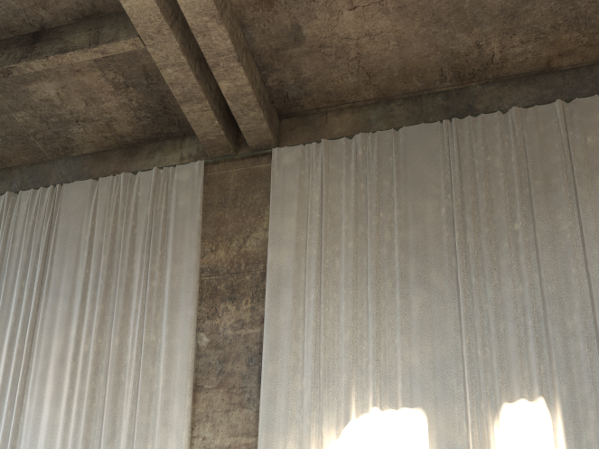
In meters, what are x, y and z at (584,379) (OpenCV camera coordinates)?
(3.27, 1.78, 9.13)

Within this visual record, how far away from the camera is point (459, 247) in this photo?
34.1 feet

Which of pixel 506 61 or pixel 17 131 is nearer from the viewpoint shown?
pixel 506 61

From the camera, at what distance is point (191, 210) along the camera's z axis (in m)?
12.0

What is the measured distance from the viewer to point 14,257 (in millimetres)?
12398

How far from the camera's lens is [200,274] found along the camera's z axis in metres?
11.5

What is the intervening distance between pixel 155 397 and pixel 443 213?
4.58 metres

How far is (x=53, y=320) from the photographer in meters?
11.5

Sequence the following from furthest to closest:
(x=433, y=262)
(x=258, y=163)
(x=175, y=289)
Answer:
(x=258, y=163), (x=175, y=289), (x=433, y=262)

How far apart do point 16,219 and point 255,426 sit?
5584mm

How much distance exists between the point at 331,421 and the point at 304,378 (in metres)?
0.71

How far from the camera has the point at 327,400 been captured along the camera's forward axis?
9.77 m

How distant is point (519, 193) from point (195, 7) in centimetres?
473

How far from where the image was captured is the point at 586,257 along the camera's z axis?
10.0 metres

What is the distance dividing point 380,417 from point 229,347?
2410 millimetres

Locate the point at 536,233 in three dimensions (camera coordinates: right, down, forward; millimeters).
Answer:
(2997, 134, 10347)

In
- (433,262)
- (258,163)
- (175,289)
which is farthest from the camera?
(258,163)

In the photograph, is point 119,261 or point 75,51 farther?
point 119,261

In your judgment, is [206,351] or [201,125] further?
[201,125]

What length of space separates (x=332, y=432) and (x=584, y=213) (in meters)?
4.16

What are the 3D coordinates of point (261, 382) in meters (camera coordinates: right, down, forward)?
(-0.49, 2.05, 10.15)

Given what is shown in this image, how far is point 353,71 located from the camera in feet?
38.8

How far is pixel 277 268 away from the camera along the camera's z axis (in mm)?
11010
